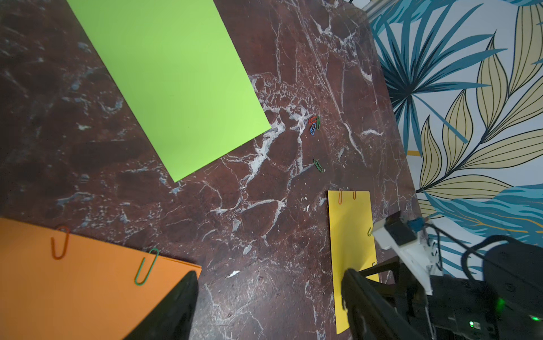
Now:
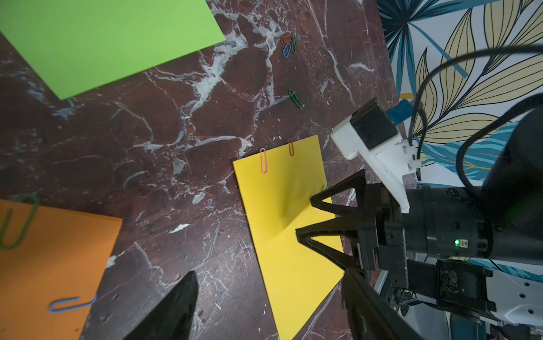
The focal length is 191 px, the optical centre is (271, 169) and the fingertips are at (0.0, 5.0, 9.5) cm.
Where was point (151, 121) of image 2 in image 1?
[222, 192]
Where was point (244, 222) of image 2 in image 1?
[277, 270]
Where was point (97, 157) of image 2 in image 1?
[189, 220]
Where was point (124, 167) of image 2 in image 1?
[204, 227]
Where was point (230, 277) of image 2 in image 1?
[265, 318]
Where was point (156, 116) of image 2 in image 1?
[225, 188]
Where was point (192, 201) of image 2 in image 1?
[243, 252]
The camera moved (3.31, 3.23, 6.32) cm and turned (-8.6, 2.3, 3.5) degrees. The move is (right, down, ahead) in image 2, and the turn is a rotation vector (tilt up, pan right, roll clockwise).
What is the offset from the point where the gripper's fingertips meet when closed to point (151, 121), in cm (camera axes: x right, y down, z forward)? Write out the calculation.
In image 1: (222, 192)
Lens distortion: small
Without the rotation = (222, 192) rotated by (8.6, -2.3, -3.5) degrees = (215, 167)
Shift in x = 215 - 151 = 64 px
Pixels from centre = 215 - 271 = -56 px
Depth = (focal length · move right - pixels from centre · move ahead) / shift = (191 · 3.31 - (-56) · 6.32) / 64 = (632.21 - (-353.92)) / 64 = 986.13 / 64 = 15.4 cm
Right of the camera ≈ -9.7 cm
Down from the camera ≈ -3.6 cm
From the fingertips = (right, down, depth) - fingertips = (-9.7, -3.6, 15.4) - (0.0, 5.0, 9.5) = (-9.7, -8.6, 5.9) cm
If I closed now, would that point be between the fingertips? no
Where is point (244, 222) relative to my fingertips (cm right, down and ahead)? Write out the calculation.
In image 1: (277, 270)
Lens distortion: small
Without the rotation = (277, 270) rotated by (8.6, -2.3, -3.5) degrees = (274, 235)
Shift in x = 274 - 244 = 30 px
Pixels from centre = 274 - 271 = 3 px
Depth = (focal length · move right - pixels from centre · move ahead) / shift = (191 · 3.31 - 3 · 6.32) / 30 = (632.21 - 18.96) / 30 = 613.25 / 30 = 20.4 cm
Right of the camera ≈ -2.8 cm
Down from the camera ≈ 5.3 cm
From the fingertips = (right, down, depth) - fingertips = (-2.8, 5.3, 20.4) - (0.0, 5.0, 9.5) = (-2.8, 0.3, 10.9) cm
If I closed now, would that point be between the fingertips? no
